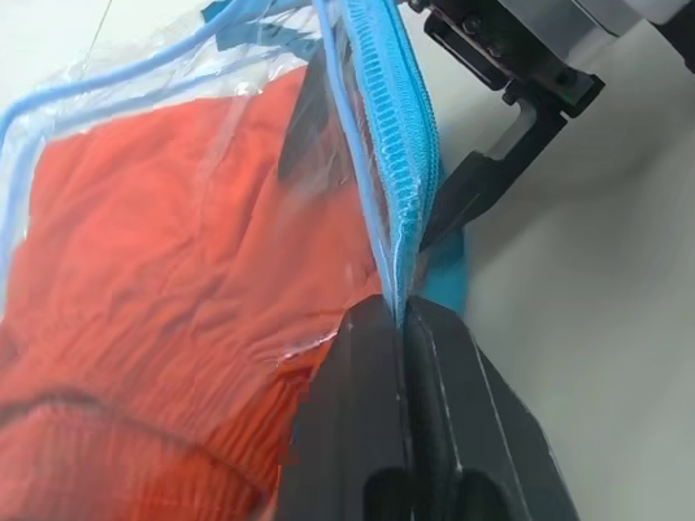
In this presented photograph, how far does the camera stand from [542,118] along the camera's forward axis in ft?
0.55

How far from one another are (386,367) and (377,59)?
7.7 centimetres

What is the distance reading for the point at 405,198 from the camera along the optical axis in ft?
0.31

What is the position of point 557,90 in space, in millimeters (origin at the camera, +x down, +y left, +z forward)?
(-54, -67, 162)

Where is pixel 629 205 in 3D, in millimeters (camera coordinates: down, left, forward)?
(-21, -107, 192)

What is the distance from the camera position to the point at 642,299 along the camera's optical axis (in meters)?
0.17

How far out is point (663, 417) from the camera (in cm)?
15.6

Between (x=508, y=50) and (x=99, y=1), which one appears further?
(x=99, y=1)

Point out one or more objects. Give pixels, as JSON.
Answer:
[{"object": "pouch", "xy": [205, 122]}]

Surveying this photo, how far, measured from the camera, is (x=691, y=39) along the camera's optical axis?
14.0 cm

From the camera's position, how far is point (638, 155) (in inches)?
7.87

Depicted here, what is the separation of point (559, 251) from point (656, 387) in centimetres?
5.8

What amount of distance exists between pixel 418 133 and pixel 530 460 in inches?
2.67

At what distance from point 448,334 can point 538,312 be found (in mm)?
124

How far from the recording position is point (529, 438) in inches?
2.38

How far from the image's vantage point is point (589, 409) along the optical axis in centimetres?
16.4

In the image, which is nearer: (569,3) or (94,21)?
(569,3)
